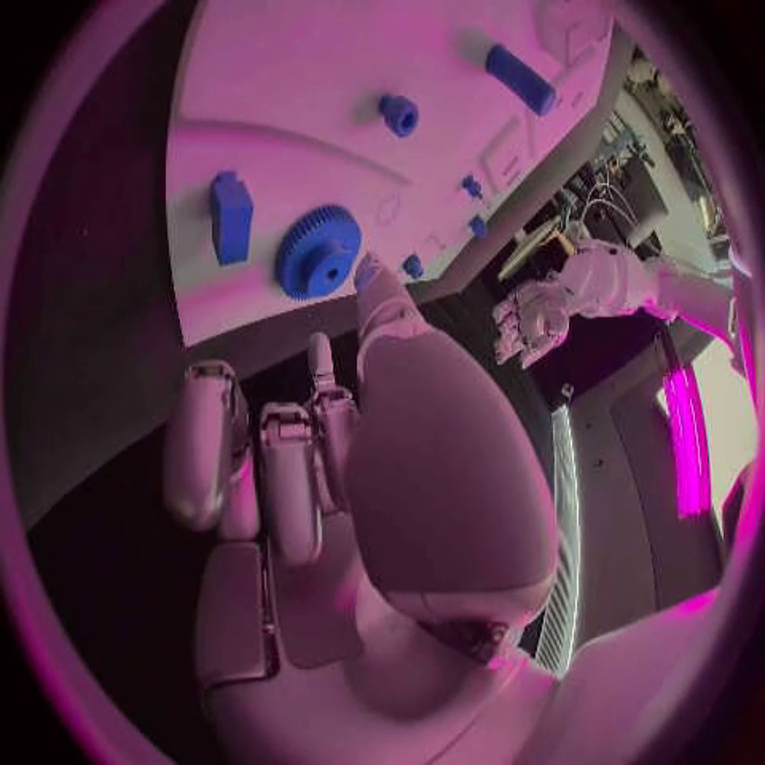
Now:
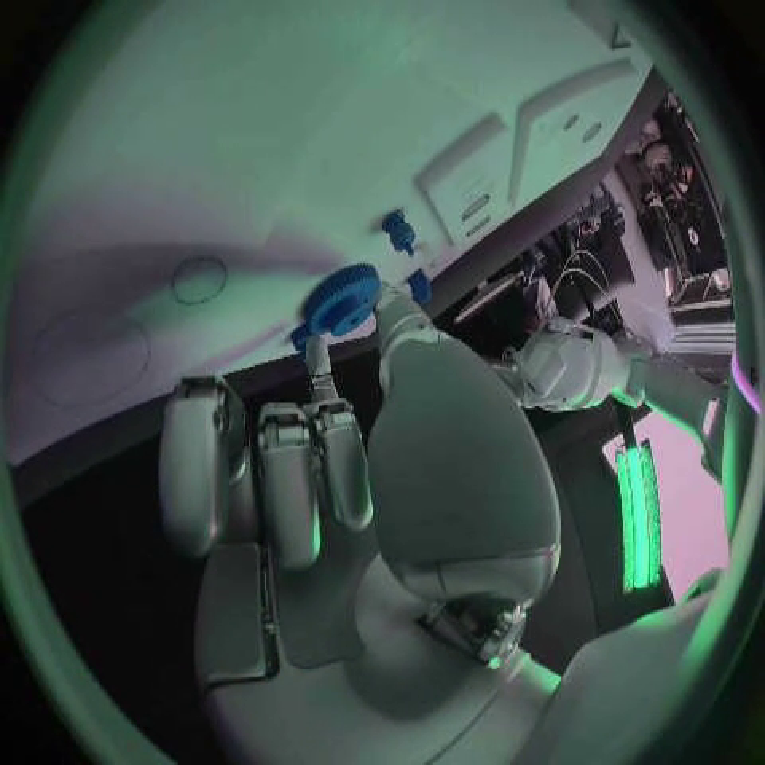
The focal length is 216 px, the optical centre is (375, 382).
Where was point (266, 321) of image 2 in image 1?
[397, 245]
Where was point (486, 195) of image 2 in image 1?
[515, 157]
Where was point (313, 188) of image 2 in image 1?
[440, 165]
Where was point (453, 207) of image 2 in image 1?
[497, 169]
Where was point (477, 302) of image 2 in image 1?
[518, 254]
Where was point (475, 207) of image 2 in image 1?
[510, 166]
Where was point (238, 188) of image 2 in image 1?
[418, 163]
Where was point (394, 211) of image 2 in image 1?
[467, 176]
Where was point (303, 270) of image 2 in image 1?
[424, 210]
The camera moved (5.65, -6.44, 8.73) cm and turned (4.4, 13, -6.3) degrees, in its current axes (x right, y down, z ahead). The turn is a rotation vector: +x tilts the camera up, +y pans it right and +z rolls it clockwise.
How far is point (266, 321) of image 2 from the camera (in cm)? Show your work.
Same point in image 1: (397, 245)
Lens distortion: too large to triangulate
Estimated depth ≈ 12.7 cm
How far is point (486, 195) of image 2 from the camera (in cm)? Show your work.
Same point in image 1: (515, 157)
Lens distortion: too large to triangulate
Estimated depth ≈ 12.0 cm
